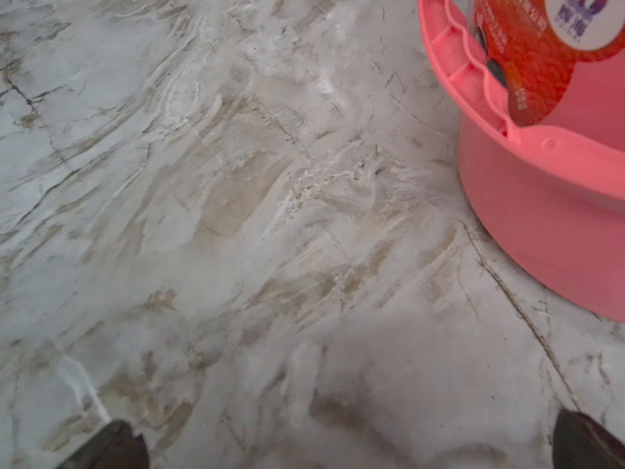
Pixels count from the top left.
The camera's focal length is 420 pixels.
Determine whether point (56, 452) is located at a distance greater than 8 cm from the camera. Write 1 for yes and 0 for no. -> 1
distance camera point (343, 187)
A rough figure will do. -> 21 cm
what depth is point (408, 406) at
A rough figure will do. -> 16 cm
quick q: point (588, 314) under 10 cm from the cam? Write 1 for yes and 0 for no. -> 0
Can you tell me which is farther away, point (295, 46) or point (46, 284)? -> Point (295, 46)
the depth at point (74, 310)? A rough figure will do. -> 20 cm
